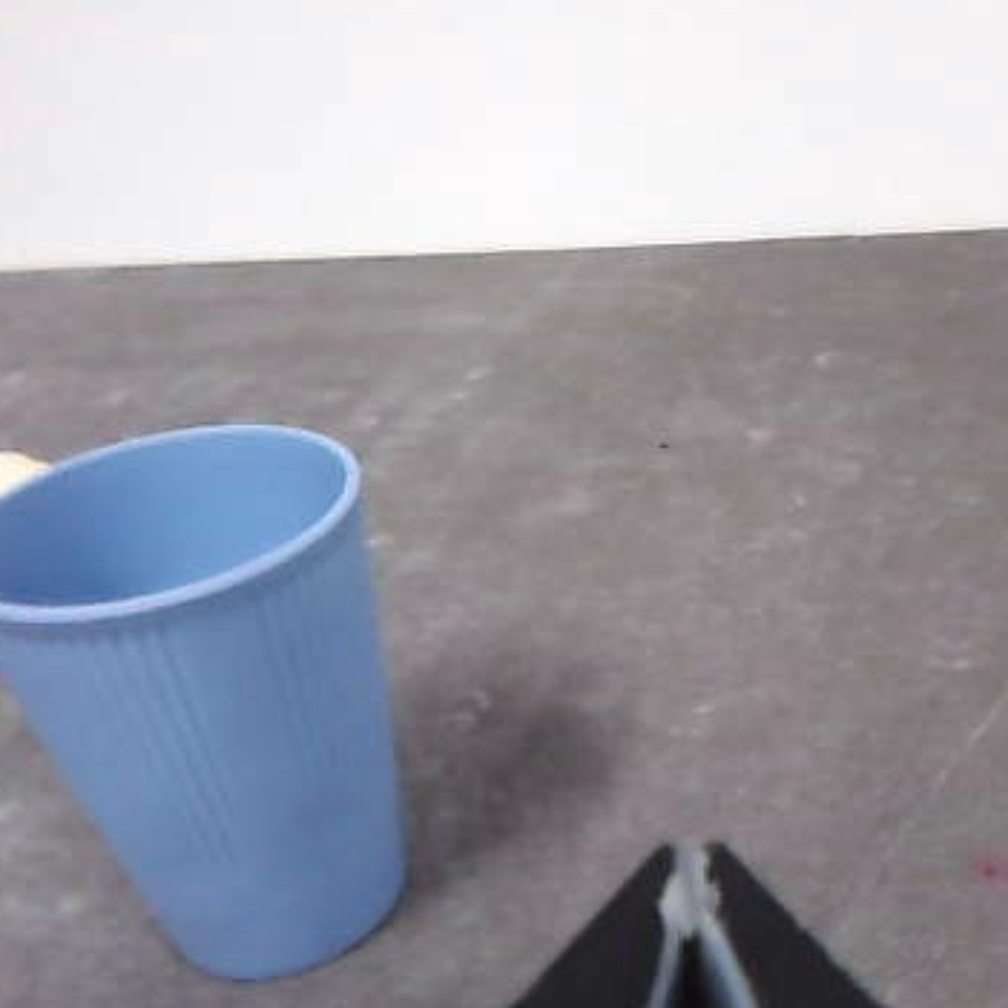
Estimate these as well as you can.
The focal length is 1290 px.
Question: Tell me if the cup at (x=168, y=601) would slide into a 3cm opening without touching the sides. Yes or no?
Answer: No.

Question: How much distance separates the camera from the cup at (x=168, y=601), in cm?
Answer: 22.9cm.

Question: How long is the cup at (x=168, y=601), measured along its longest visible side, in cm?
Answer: 12.1cm.

